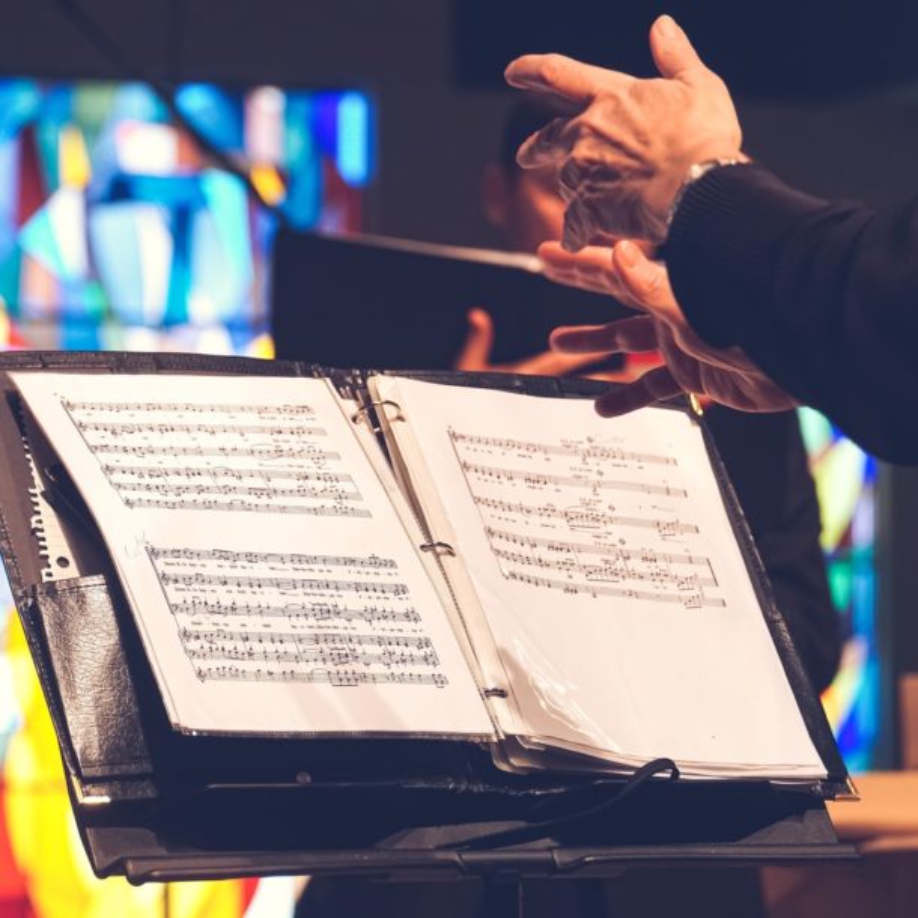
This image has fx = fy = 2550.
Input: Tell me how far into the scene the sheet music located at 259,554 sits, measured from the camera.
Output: 143 cm
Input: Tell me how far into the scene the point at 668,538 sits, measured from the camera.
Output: 155 cm
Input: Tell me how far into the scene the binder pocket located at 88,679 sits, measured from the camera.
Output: 142 cm
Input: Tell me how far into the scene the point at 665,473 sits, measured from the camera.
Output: 159 cm
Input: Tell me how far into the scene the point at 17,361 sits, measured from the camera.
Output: 148 cm
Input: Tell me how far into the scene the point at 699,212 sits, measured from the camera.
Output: 133 cm
